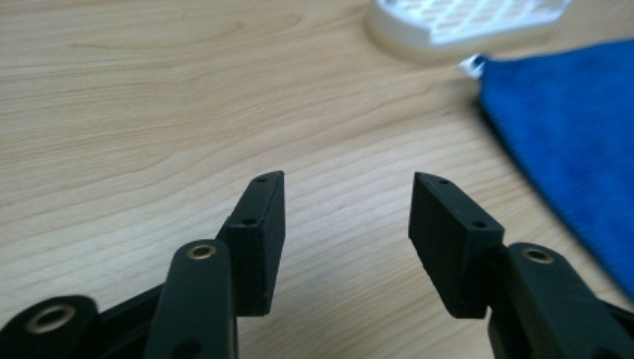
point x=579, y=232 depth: 157 millimetres.
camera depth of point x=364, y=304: 128 millimetres.
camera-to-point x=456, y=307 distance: 76 millimetres.
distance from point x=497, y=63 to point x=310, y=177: 144 millimetres.
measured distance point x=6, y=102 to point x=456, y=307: 213 millimetres.
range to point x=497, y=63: 203 millimetres.
